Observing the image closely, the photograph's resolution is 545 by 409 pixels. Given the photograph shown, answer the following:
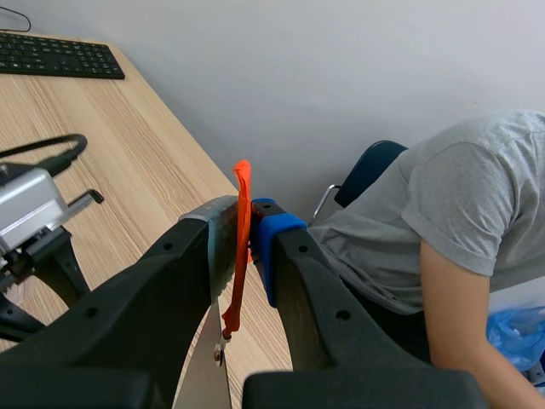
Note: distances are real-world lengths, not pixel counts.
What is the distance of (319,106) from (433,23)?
321 mm

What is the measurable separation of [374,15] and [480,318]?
25.84 inches

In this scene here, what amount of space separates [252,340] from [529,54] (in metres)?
0.922

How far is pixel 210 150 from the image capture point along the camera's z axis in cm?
98.2

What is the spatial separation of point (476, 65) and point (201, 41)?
67.7 centimetres

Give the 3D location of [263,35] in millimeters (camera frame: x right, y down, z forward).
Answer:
(-33, -392, 778)

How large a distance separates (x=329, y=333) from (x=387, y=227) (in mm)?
674

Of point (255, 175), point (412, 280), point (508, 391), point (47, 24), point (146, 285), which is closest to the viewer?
point (146, 285)

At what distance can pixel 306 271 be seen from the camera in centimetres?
7.9

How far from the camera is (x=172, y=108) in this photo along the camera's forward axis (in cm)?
89.6

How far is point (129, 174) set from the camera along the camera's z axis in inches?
21.08

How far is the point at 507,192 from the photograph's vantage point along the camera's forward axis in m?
0.519

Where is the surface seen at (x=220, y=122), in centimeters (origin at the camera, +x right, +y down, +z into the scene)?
(-15.9, -22.2, 92.3)

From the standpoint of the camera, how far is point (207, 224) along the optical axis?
9.9 cm

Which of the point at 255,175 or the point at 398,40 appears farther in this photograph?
the point at 255,175

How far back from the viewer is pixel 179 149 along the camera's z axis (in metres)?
0.628

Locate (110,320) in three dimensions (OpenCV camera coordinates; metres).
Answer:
(-0.030, 0.022, 0.060)

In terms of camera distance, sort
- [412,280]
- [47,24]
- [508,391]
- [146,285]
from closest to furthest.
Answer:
[146,285]
[508,391]
[412,280]
[47,24]

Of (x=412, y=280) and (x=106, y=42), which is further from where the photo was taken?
(x=106, y=42)

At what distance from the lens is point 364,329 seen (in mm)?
62

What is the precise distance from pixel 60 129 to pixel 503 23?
95.0cm

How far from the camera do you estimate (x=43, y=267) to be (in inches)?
8.76

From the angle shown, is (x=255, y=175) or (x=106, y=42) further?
(x=255, y=175)
